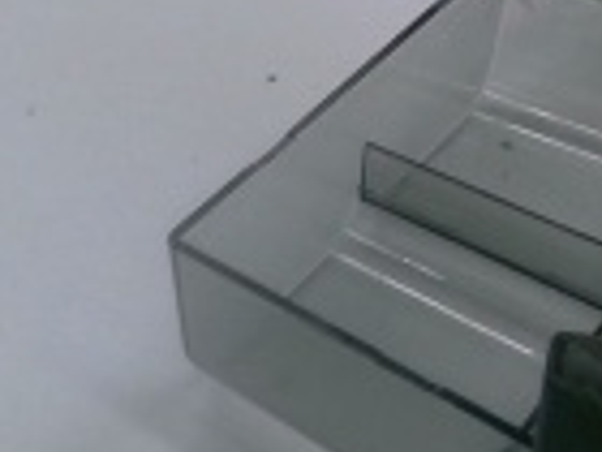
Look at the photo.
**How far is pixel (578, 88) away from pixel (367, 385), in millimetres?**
124 mm.

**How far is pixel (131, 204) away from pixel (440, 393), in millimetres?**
115 mm.

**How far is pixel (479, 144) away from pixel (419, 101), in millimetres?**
30 mm.

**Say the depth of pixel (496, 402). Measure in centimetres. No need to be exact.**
19 cm.

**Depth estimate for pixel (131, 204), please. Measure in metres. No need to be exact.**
0.23 m.

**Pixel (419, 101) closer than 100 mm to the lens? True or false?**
False.

